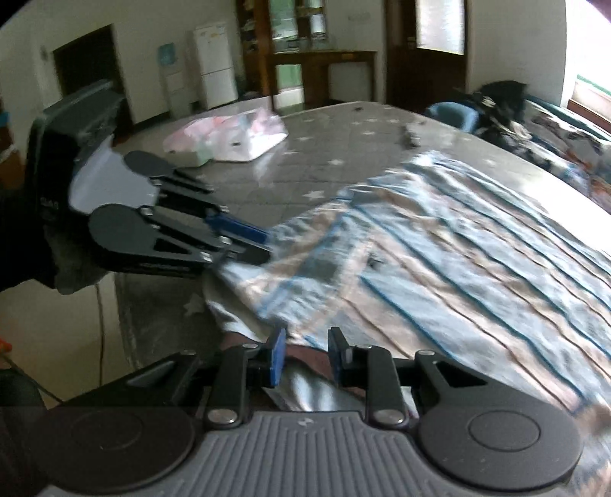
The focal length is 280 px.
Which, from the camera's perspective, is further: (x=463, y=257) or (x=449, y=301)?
(x=463, y=257)

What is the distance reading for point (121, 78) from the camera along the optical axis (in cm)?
292.2

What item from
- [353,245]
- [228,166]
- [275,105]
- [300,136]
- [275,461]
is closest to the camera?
[275,461]

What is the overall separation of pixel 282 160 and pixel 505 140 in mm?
1357

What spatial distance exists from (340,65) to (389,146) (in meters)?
2.781

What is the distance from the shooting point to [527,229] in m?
0.269

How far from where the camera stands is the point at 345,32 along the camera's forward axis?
7.086 ft

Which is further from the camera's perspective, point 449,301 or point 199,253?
point 449,301

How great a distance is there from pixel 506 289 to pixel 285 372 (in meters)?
0.206

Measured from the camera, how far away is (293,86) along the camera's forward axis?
400.5cm

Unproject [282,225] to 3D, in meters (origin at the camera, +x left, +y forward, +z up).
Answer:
(0.023, 0.277, 0.037)

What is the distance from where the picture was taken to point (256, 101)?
3.641 metres

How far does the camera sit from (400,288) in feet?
0.722

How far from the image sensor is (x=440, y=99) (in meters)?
1.953

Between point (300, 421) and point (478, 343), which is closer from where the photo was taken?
point (300, 421)

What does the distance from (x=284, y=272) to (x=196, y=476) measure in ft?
0.662

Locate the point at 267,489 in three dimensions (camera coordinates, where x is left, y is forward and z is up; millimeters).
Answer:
(6, 37, -38)

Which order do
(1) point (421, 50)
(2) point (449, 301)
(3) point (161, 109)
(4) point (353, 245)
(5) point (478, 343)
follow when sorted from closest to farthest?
(5) point (478, 343)
(2) point (449, 301)
(4) point (353, 245)
(1) point (421, 50)
(3) point (161, 109)

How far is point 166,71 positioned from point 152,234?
469.9 centimetres

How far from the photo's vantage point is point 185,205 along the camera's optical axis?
0.217m

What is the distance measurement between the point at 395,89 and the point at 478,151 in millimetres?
2380

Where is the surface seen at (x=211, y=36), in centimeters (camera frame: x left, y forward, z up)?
(136.8, 299.7, 329.4)

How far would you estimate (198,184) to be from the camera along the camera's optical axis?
231mm
